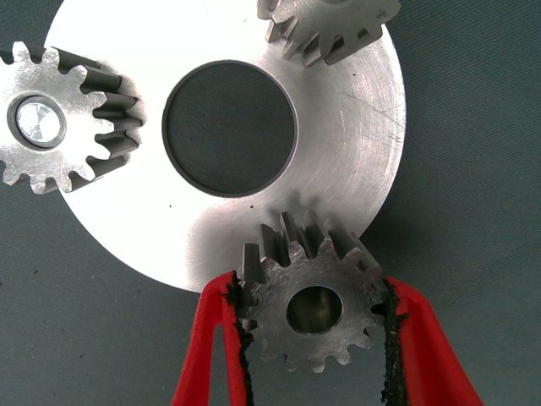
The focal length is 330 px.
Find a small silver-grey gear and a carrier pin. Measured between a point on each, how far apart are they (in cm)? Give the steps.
Small silver-grey gear: at (308, 309), depth ≈ 9.3 cm
Carrier pin: at (38, 121), depth ≈ 9.1 cm
Offset in the image plane ≈ 9.2 cm
Depth offset = 9.3 - 9.1 = 0.2 cm
Distance = sqrt(offset in the image plane^2 + depth offset^2) = sqrt(9.2^2 + 0.2^2) = 9.2 cm
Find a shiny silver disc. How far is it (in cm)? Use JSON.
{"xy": [355, 161], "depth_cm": 13.0}
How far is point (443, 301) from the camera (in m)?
0.159
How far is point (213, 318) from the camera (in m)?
0.079
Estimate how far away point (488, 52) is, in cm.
12.9
